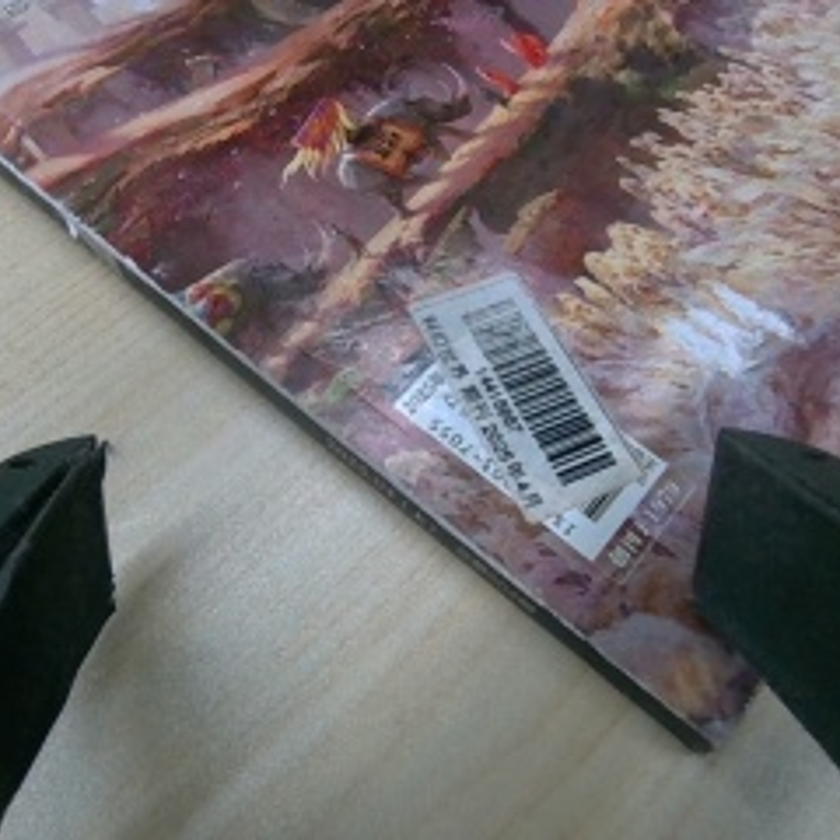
In real life, the white barcode sticker at (530, 407) is about 1.5 inches long.
Measured from the camera, the farther of the printed cover and the white barcode sticker at (530, 407) is the printed cover.
